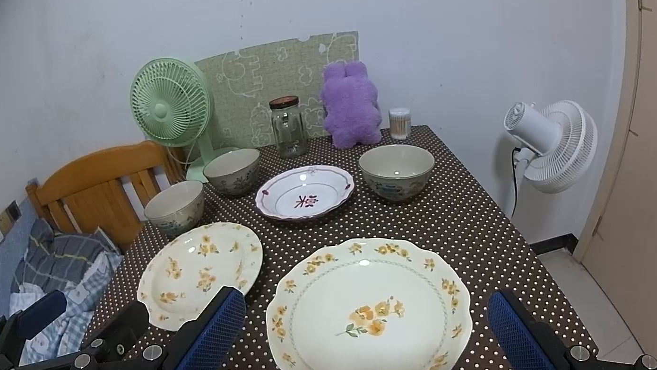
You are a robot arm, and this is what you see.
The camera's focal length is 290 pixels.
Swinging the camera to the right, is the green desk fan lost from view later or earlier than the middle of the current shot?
earlier
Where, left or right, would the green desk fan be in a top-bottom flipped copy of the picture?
left
